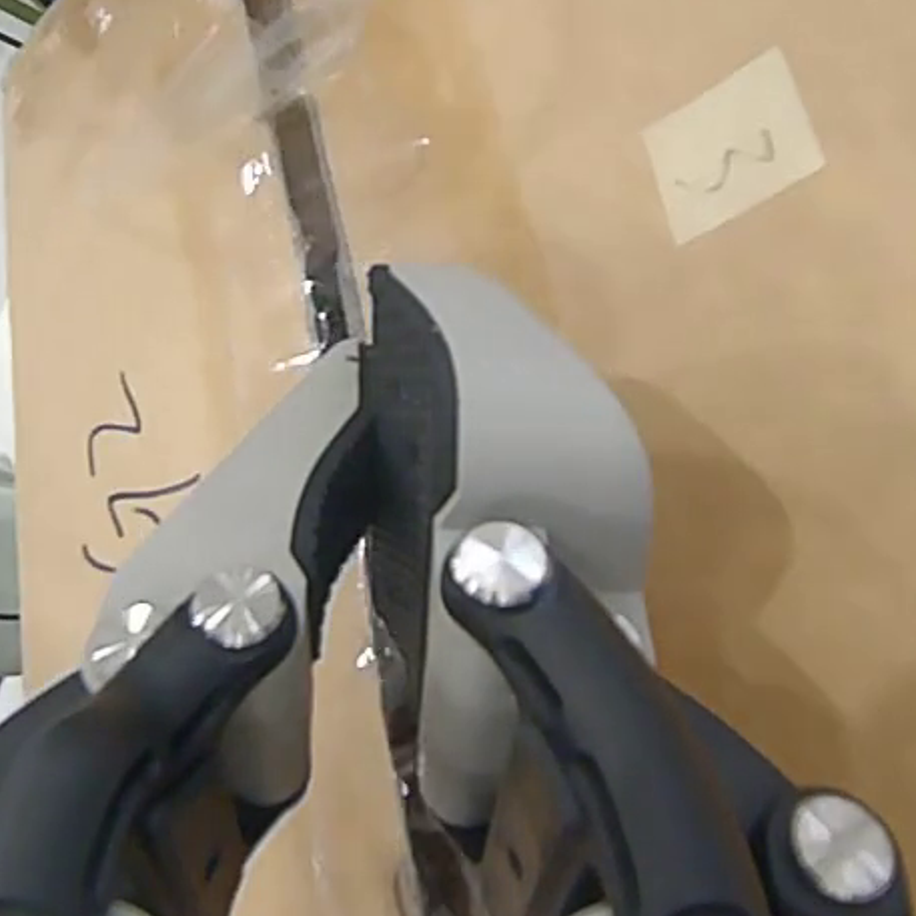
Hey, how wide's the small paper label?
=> Around 0.020 metres across.
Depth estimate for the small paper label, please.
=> I'd say 0.119 metres.
